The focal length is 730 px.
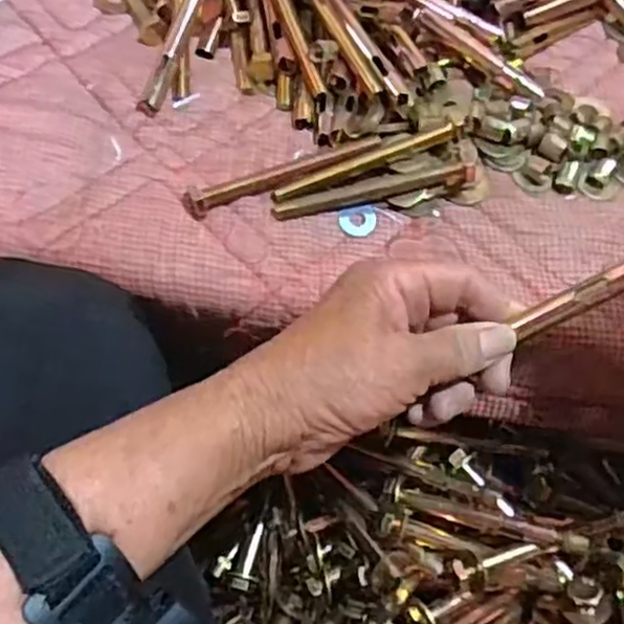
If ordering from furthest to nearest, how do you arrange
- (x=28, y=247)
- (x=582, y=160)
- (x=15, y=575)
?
(x=582, y=160) > (x=28, y=247) > (x=15, y=575)

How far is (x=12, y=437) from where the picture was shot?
275 mm

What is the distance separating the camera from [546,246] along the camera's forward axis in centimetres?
38.3

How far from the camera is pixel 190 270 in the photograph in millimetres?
366

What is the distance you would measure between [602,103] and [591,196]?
0.068 meters

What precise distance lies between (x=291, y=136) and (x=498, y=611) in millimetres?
302

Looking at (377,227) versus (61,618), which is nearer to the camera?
(61,618)

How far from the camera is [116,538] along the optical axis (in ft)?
0.839

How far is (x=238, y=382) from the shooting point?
0.941ft

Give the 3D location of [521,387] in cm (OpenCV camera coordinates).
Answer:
(11.2, 4.1, 39.1)

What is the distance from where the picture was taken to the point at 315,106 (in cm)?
41.2

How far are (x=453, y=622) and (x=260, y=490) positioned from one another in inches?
6.08

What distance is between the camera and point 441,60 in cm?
43.8

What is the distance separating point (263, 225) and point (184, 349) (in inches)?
3.75

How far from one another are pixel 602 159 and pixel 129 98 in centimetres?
26.7

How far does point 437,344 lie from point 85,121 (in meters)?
0.235

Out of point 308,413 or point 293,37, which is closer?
point 308,413

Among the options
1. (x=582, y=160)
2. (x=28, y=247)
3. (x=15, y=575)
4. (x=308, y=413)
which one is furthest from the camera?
(x=582, y=160)

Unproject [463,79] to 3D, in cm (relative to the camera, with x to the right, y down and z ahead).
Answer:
(8.7, -13.4, 42.2)

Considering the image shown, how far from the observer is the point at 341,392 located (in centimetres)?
28.4

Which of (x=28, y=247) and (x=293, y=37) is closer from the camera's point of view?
(x=28, y=247)

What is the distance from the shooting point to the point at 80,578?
9.61 inches

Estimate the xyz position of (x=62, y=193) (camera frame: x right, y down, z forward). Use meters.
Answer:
(-0.129, -0.062, 0.378)
